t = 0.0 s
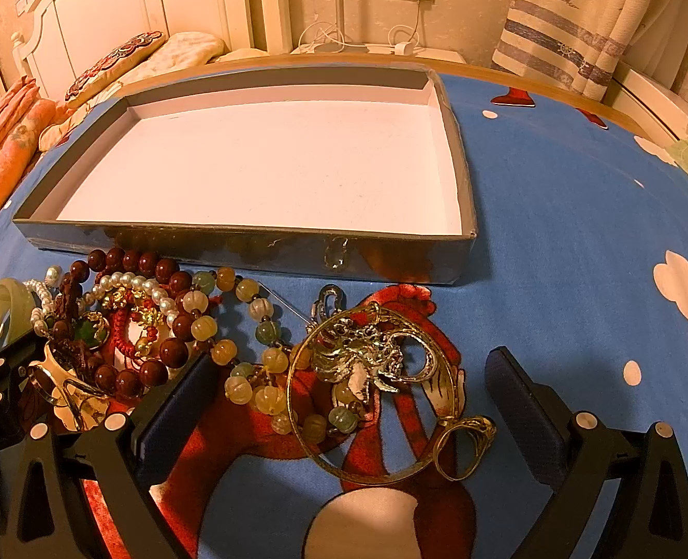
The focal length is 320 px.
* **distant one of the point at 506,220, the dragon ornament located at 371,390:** the point at 506,220
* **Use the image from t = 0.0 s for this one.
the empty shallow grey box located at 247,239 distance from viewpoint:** 5 in
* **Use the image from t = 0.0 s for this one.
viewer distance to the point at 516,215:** 6 in
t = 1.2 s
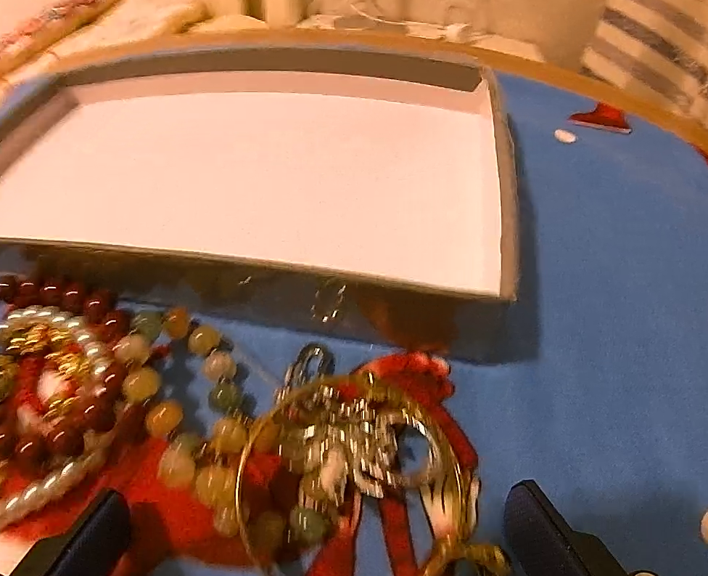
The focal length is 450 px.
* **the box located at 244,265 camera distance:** 5 in
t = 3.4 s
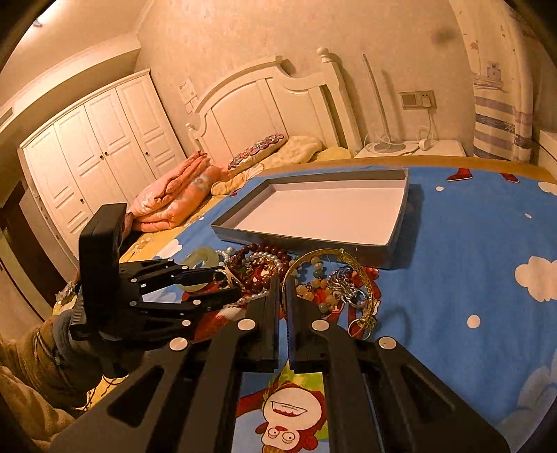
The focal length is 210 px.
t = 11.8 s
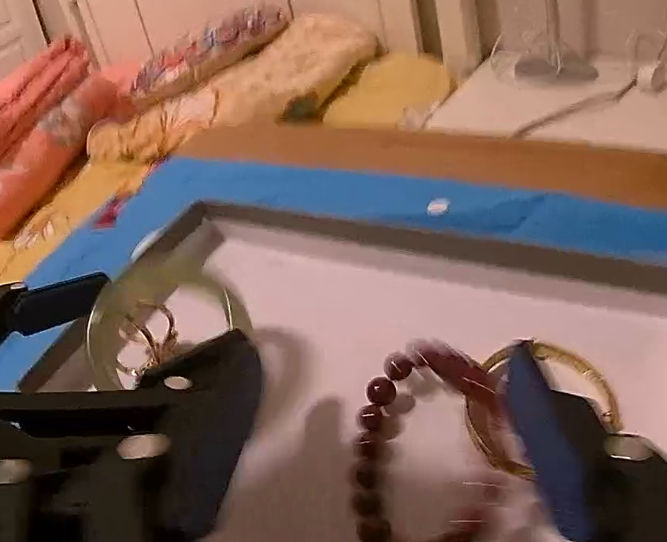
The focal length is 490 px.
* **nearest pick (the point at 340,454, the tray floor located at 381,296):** the point at 340,454
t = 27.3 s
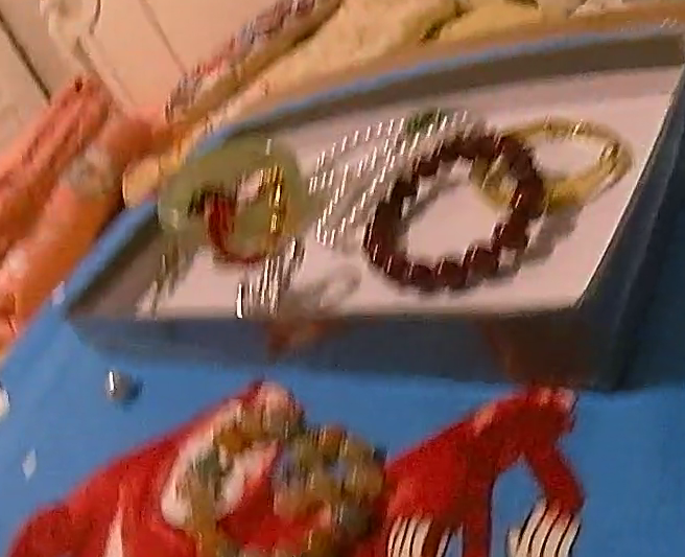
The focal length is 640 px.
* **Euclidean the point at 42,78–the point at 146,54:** 32 in
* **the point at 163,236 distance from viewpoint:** 15 in
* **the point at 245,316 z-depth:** 8 in
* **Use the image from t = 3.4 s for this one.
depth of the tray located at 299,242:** 9 in
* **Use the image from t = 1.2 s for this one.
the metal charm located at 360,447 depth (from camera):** 4 in
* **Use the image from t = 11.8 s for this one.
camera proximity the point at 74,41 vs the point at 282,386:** the point at 282,386
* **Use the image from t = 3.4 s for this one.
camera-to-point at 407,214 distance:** 9 in
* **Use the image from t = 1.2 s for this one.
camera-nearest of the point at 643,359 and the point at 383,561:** the point at 383,561
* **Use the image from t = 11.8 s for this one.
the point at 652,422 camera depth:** 6 in
